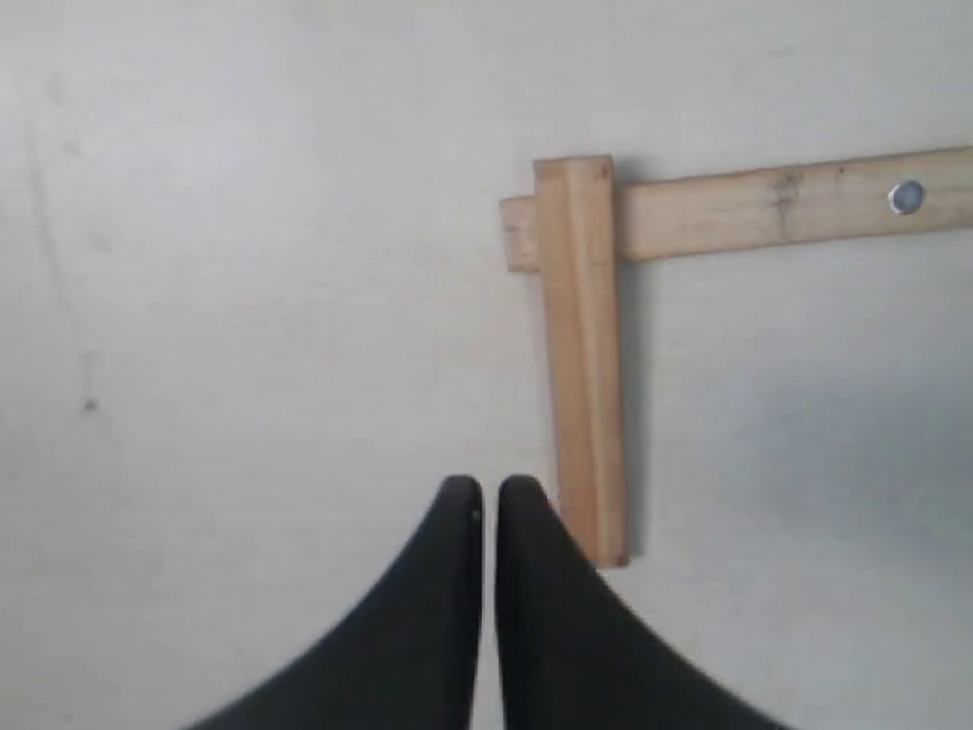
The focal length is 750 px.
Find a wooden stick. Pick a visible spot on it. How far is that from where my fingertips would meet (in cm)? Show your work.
Where the fingertips would meet: pixel (494, 530), depth ≈ 12.0 cm
Wooden stick: pixel (575, 221), depth ≈ 17.2 cm
Ahead = object depth − fingertip depth = 17.2 − 12.0 = 5.2 cm
Right of the fingertips ≈ 1.9 cm
Down from the fingertips ≈ -5.7 cm
Total distance = √(ahead² + right² + down²) = √(5.2² + 1.9² + (-5.7)²) = 7.9 cm
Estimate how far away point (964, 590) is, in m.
0.203
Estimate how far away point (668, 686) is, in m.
0.065
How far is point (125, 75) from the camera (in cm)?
18.8
